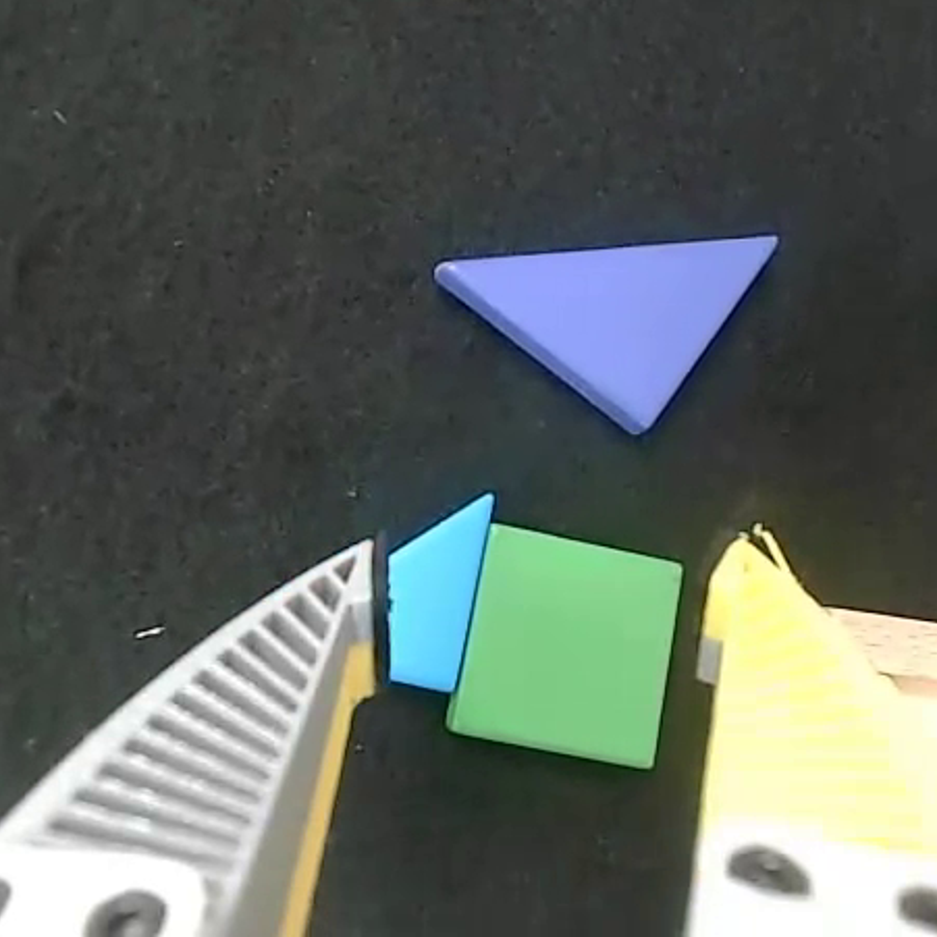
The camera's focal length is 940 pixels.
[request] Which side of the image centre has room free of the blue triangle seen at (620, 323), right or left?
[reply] left
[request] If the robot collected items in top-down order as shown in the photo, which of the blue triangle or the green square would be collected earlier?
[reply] the blue triangle
